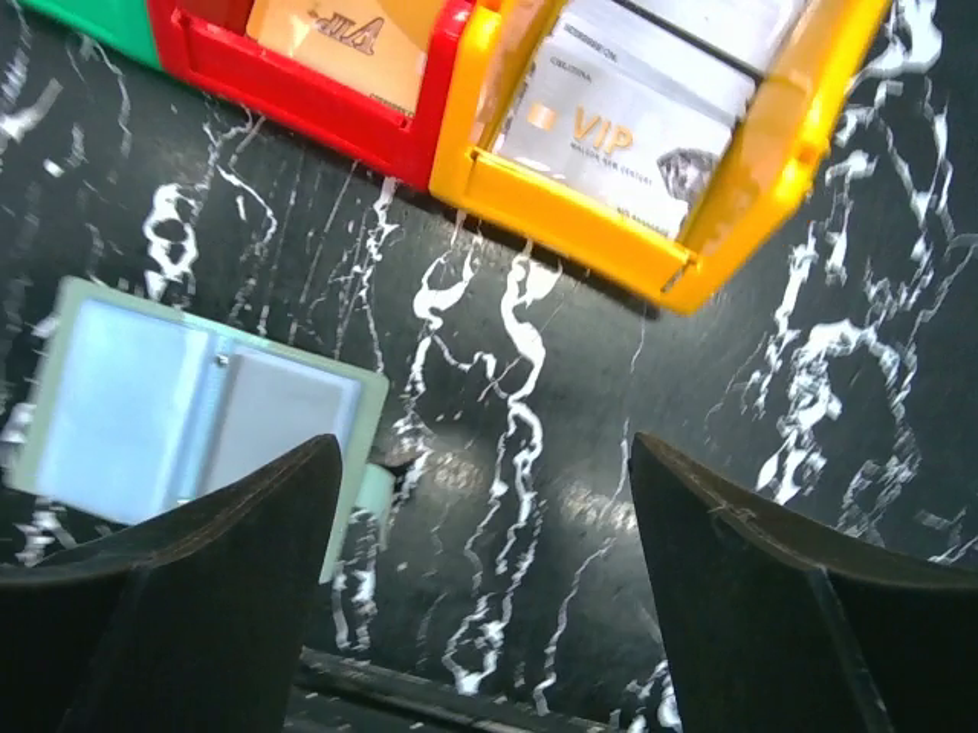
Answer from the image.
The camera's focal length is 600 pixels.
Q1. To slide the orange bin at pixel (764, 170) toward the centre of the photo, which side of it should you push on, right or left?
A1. Right.

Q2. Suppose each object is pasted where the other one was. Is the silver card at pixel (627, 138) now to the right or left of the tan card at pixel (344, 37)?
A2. Left.

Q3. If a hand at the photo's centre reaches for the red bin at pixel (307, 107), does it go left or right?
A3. Left.

